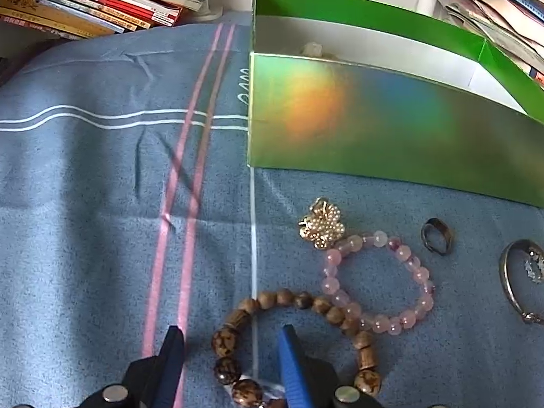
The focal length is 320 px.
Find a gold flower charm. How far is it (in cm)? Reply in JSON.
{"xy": [321, 226], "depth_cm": 14.5}
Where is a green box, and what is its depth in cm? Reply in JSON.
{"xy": [420, 99], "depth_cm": 12.5}
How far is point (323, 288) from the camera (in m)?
0.139
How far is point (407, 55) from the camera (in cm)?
26.0
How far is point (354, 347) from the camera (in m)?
0.125
